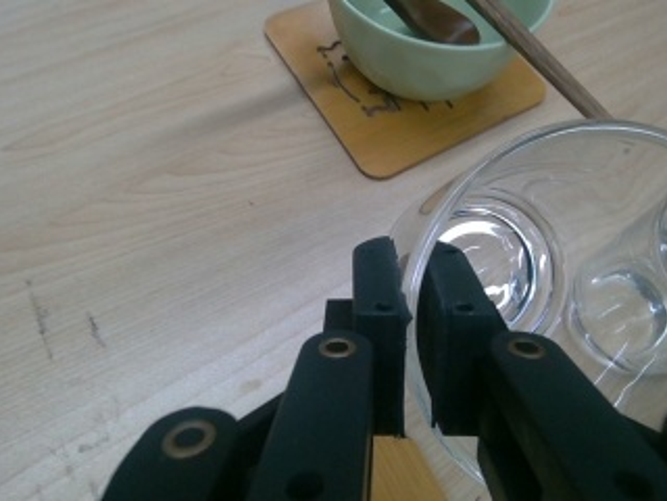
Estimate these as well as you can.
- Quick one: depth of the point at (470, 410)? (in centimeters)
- ~8.1 cm.
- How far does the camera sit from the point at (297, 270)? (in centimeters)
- ~23.4 cm.
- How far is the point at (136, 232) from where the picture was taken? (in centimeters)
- ~23.8 cm.
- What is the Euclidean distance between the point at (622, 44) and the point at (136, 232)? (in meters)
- ~0.343 m.
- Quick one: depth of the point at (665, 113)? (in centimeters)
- ~28.6 cm.
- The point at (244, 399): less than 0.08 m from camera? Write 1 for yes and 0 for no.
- 0
